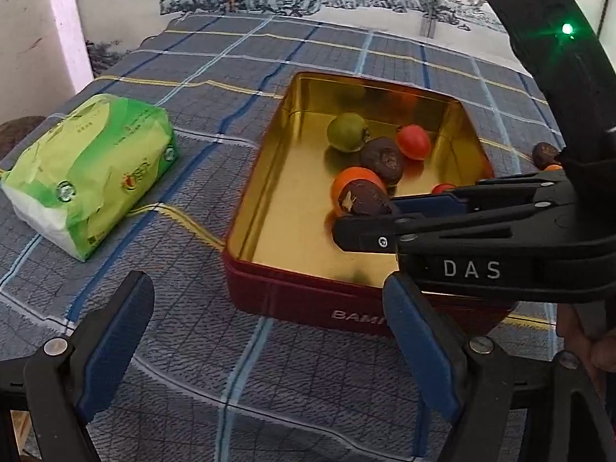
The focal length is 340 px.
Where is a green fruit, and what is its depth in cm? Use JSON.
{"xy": [347, 133], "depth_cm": 29.3}
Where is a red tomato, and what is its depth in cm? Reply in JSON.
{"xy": [411, 138], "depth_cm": 29.3}
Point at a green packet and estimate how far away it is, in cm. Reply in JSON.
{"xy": [77, 180], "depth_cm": 21.5}
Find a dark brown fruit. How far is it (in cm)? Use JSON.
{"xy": [381, 155], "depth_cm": 26.7}
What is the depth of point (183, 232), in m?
0.228
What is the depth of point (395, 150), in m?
0.272
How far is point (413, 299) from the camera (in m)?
0.084
